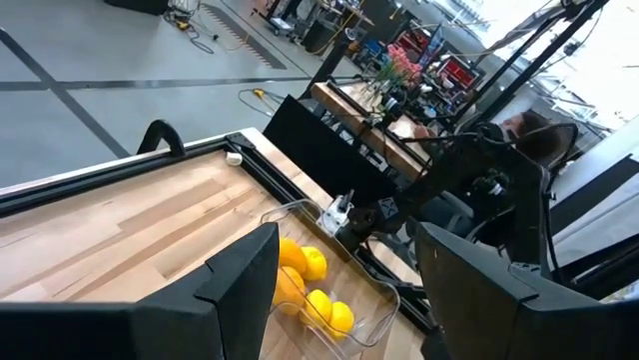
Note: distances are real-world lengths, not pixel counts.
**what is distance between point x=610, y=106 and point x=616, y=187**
As the crow flies, point x=610, y=106 to point x=616, y=187 is 1.47 m.

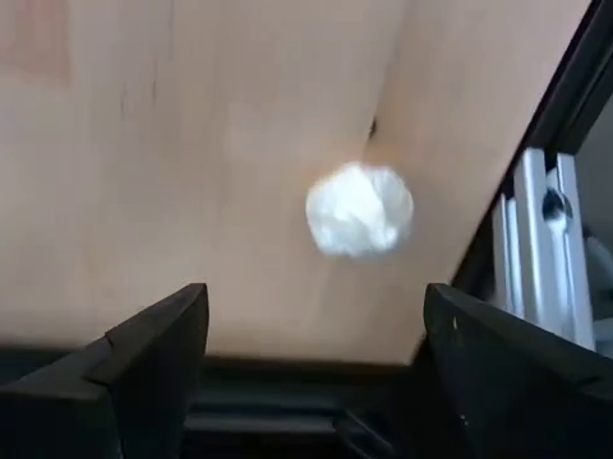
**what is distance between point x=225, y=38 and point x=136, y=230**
As the crow flies, point x=225, y=38 to point x=136, y=230 is 0.07 m.

